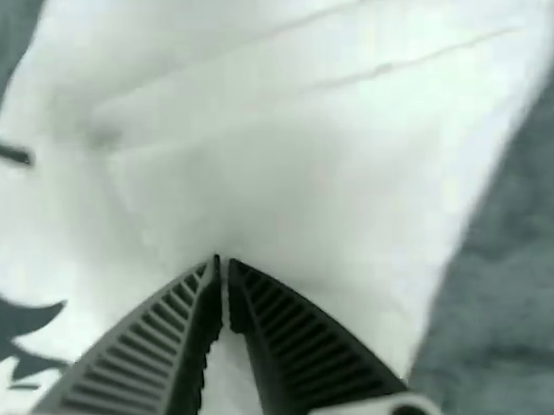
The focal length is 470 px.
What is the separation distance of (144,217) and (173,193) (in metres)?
0.012

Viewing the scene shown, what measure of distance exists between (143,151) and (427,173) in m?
0.080

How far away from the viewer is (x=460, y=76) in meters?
0.125

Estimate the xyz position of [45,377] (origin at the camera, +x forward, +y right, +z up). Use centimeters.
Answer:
(15.0, -7.4, -5.4)

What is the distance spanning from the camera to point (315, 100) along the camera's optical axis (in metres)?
0.129

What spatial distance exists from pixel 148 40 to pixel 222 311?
0.257ft

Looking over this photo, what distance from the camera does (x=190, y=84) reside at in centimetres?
13.1

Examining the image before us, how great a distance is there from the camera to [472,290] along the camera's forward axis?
13.4 cm

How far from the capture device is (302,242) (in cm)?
13.4

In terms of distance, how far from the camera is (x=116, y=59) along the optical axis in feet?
0.434

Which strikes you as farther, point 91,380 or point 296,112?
point 296,112

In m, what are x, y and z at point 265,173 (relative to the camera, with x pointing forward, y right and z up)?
(0.132, -0.003, 0.010)

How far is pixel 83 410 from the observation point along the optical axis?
0.250ft

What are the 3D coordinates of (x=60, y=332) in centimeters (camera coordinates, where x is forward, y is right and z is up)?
(14.6, -6.7, -3.9)

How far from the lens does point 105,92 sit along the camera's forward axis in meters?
0.134

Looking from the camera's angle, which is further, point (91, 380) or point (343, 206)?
point (343, 206)

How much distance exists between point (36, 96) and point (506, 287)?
145mm

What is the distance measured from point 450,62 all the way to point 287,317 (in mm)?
78

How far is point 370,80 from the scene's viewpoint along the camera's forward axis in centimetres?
12.7

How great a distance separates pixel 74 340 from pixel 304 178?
3.45 inches
